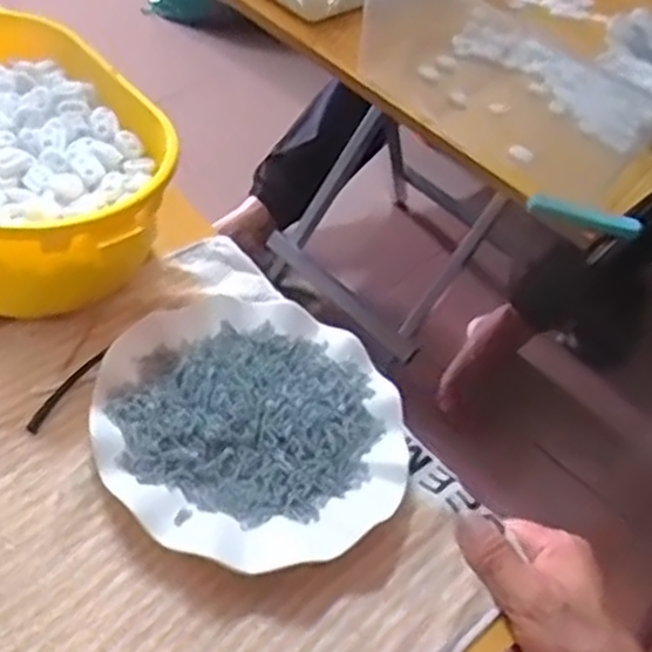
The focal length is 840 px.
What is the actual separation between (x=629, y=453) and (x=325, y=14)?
32.70 inches

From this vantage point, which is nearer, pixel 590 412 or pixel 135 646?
pixel 135 646

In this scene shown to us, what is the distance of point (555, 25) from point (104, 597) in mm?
815

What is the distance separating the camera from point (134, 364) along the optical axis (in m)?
0.510

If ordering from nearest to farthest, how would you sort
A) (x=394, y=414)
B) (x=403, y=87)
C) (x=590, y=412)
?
(x=394, y=414), (x=403, y=87), (x=590, y=412)

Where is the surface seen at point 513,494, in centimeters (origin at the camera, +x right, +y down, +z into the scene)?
(29.6, 26.6, 138.1)

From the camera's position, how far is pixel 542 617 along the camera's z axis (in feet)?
1.510

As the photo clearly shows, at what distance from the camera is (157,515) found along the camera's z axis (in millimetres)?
455

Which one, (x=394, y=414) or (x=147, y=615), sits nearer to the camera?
(x=147, y=615)

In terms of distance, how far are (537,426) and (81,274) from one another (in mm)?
1000

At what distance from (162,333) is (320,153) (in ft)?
2.863

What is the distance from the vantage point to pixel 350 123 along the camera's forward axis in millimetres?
1320

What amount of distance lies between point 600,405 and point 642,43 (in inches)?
21.79

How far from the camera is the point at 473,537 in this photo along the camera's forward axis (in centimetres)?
50.5

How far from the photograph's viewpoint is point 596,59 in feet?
3.121

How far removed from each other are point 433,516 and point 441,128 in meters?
0.460

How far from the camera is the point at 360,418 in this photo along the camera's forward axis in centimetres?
53.7

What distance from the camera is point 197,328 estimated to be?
1.791ft

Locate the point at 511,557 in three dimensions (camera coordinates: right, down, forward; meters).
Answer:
(0.105, 0.130, 0.494)

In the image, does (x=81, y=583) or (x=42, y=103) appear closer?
(x=81, y=583)

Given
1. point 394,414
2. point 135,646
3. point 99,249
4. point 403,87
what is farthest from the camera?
point 403,87

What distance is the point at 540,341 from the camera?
131.7cm

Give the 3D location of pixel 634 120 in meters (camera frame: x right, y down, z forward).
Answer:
(0.321, -0.215, 0.884)
